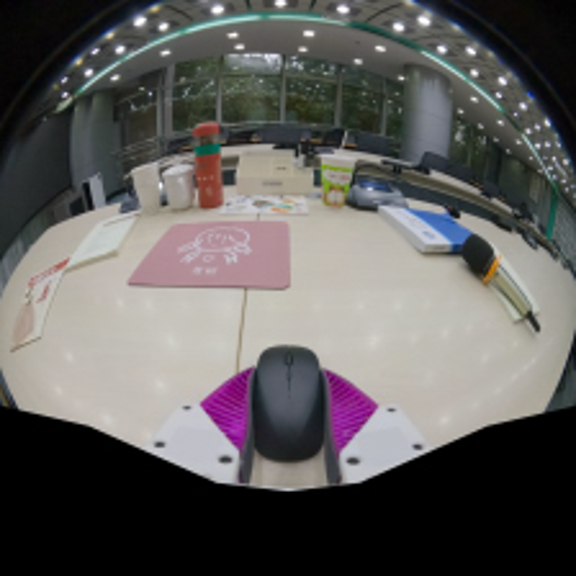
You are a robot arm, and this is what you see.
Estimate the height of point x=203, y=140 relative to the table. Around 17.8 cm
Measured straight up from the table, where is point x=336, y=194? Around 4.2 cm
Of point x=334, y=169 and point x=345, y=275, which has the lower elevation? Point x=345, y=275
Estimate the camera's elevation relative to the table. Around 19.6 cm
